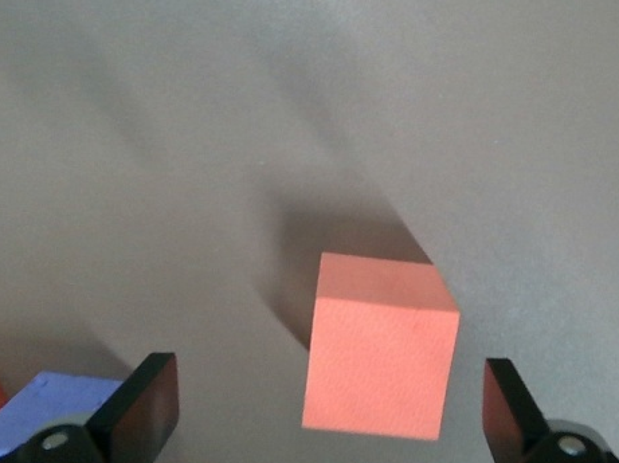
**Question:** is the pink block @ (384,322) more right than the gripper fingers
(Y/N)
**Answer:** Y

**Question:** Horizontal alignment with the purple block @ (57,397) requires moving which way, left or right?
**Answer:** left

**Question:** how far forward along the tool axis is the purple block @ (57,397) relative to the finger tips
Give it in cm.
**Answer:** approximately 9.3 cm

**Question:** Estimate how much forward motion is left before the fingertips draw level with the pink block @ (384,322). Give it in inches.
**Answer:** approximately 1.9 in

